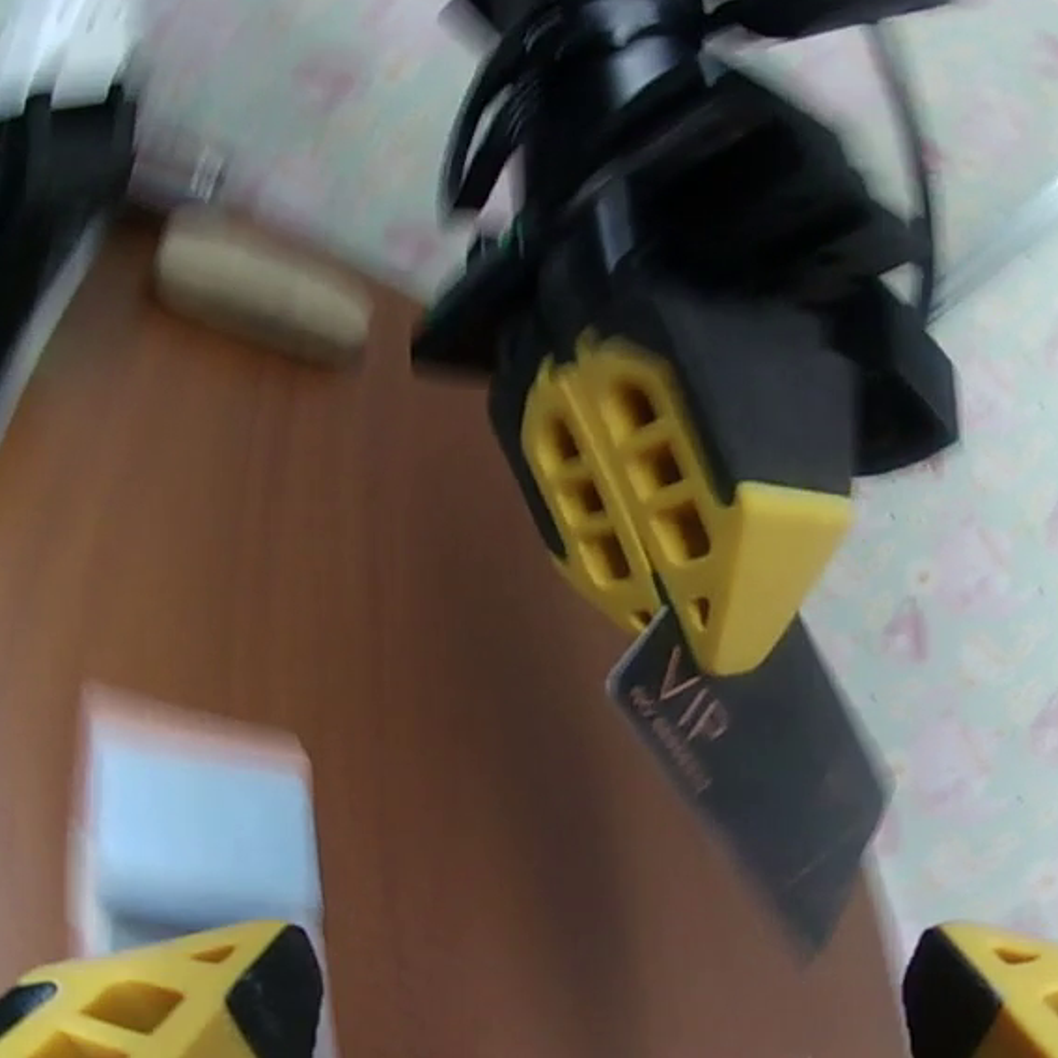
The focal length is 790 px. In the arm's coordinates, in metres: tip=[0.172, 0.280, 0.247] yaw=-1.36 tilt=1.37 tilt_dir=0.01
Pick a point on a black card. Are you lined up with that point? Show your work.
Black card: pixel (754, 762)
Where the gripper would land if lowered vertically: (183, 1038)
Gap right in the image ≈ 0.034 m
Gap up in the image ≈ 0.047 m
Image right, in the arm's axes = (cos(yaw), sin(yaw)) = (cos(-1.36), sin(-1.36)) = (0.209, -0.978)
Image up, in the arm's axes = (-sin(yaw), cos(yaw)) = (0.978, 0.209)
Move = gap right · image right + gap up · image up = 0.034 · (0.209, -0.978) + 0.047 · (0.978, 0.209) = (0.053, -0.023) m
New position = tip + move = (0.172, 0.280) + (0.053, -0.023) = (0.225, 0.257) m
Distance to move = √(0.053² + (-0.023)²) = 0.058 m
Lined up (within 0.02 m)? 0.058 ≥ 0.02, so no
